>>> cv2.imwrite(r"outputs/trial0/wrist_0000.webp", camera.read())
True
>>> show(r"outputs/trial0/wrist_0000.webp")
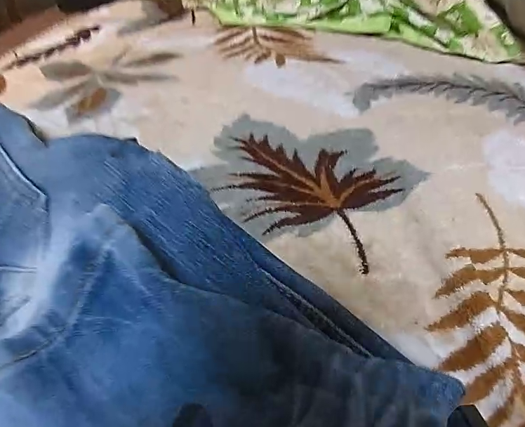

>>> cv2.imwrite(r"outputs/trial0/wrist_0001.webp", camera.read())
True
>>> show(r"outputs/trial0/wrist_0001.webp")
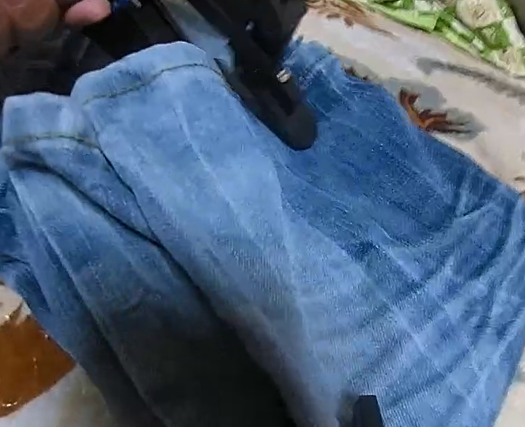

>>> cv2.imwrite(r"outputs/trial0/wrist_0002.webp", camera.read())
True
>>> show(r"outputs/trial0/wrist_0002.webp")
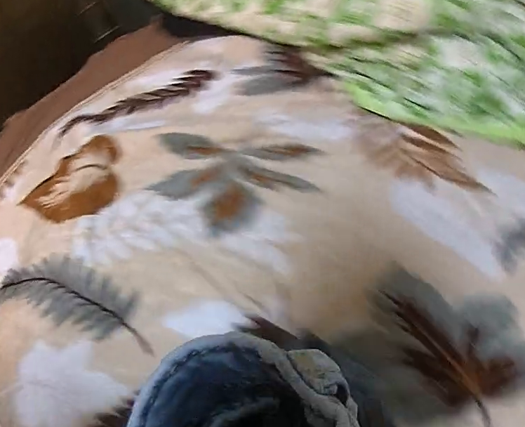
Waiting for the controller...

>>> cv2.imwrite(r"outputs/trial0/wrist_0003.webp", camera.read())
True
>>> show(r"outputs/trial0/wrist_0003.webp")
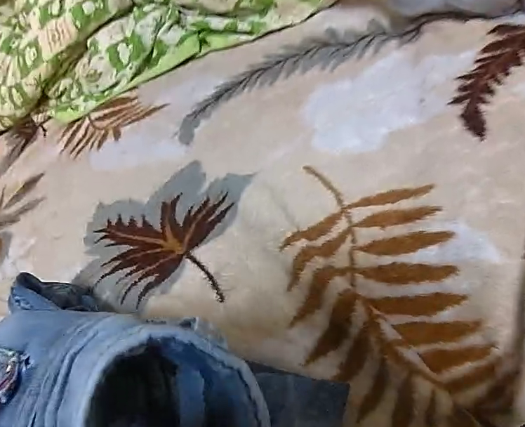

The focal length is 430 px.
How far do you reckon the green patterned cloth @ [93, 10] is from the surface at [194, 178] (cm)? 28.3cm
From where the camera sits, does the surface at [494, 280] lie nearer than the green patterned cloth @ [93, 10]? Yes
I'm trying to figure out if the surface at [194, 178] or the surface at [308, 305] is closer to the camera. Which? The surface at [308, 305]
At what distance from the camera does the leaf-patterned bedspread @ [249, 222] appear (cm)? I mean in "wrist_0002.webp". 36.8cm
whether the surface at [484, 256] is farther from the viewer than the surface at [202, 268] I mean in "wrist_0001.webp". Yes
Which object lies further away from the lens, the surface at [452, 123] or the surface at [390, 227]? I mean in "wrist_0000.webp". The surface at [452, 123]
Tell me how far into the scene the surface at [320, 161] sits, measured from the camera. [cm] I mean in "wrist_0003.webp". 27.0cm
